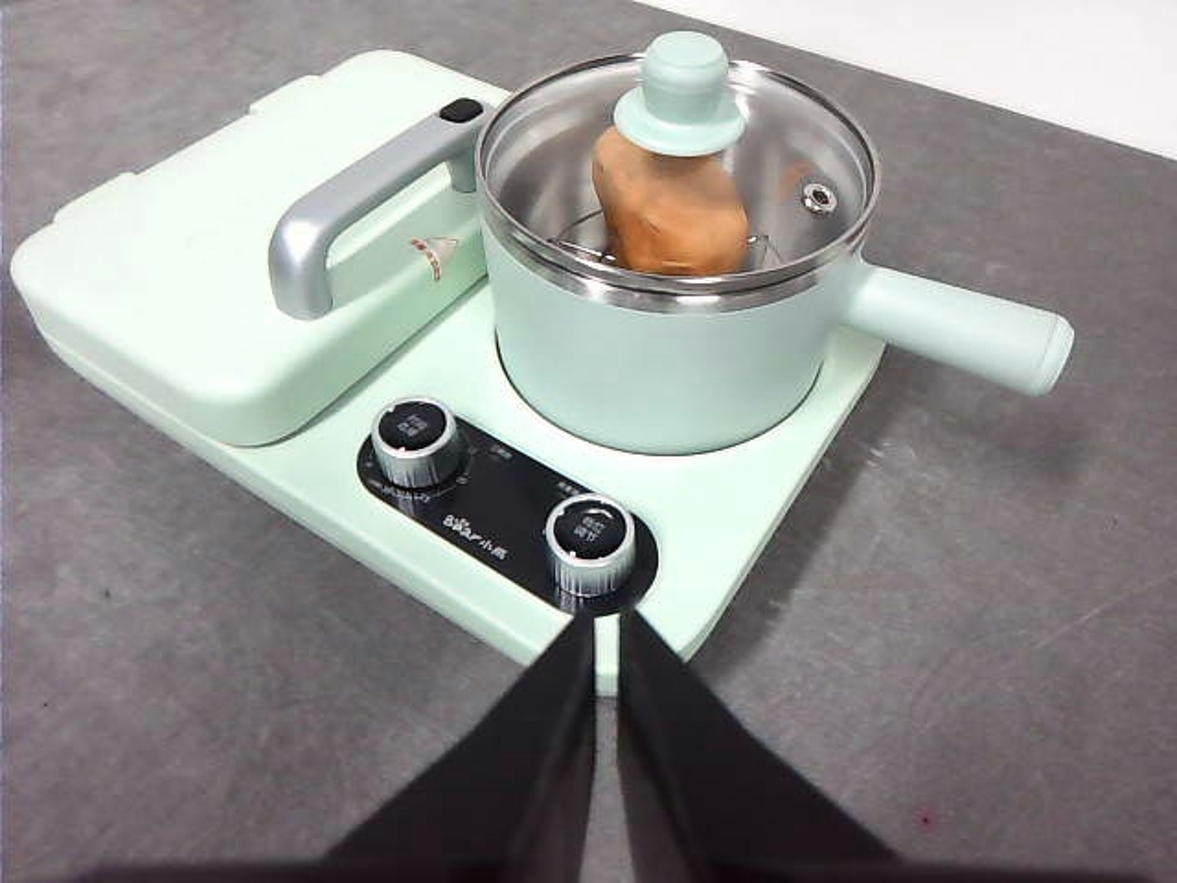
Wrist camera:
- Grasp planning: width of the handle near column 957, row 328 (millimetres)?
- 29 mm.
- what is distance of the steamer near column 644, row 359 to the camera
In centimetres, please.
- 30.6 cm.
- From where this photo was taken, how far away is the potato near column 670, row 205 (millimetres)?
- 327 mm.
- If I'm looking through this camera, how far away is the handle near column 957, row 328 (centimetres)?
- 31.5 cm.
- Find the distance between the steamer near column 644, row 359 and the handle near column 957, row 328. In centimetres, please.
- 12.0 cm.
